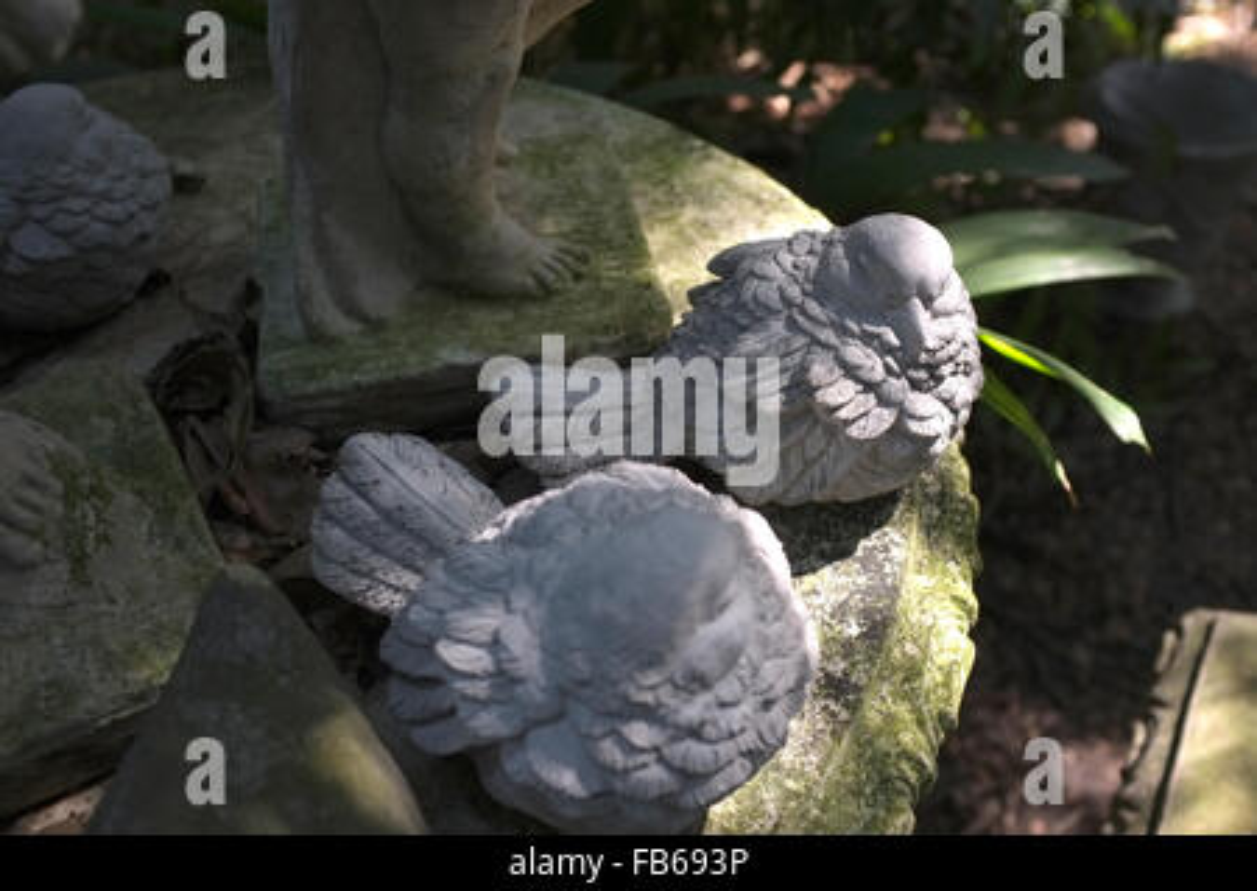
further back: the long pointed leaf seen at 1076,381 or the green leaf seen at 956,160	the green leaf
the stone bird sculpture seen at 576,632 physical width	11.0 centimeters
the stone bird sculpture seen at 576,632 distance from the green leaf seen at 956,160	43.9 centimeters
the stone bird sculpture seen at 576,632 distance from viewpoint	66.8 centimeters
